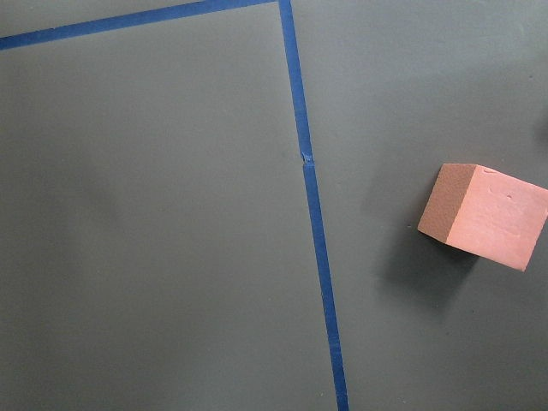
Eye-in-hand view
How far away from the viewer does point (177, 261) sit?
343 millimeters.
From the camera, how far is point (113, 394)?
358 millimeters.
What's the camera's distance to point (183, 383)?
355 millimeters.
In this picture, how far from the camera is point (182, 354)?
352 millimeters.
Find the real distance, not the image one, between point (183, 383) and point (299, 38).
311 millimeters.
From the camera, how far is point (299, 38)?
320 millimeters.
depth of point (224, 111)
328 millimeters.
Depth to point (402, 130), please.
327 millimeters.
